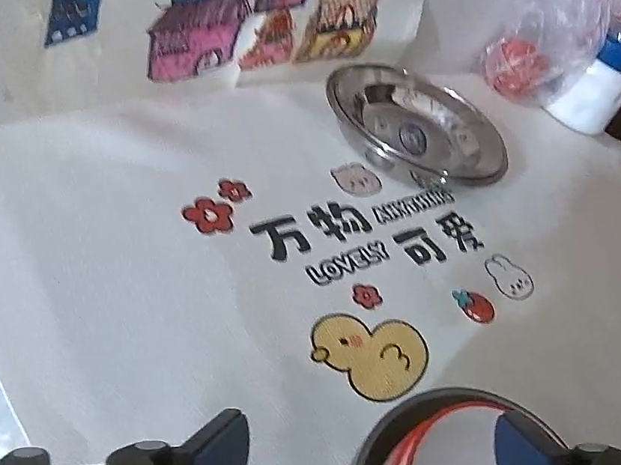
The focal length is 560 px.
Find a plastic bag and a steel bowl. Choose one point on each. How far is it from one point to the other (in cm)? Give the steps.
Plastic bag: pixel (550, 37), depth ≈ 59.3 cm
Steel bowl: pixel (413, 128), depth ≈ 48.6 cm
Offset in the image plane ≈ 23.4 cm
Depth offset = 59.3 − 48.6 = 10.7 cm
Distance = √(offset in the image plane² + depth offset²) = √(23.4² + 10.7²) = 25.7 cm
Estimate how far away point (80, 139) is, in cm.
32.6
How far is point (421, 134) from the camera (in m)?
0.49
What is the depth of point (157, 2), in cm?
32.7
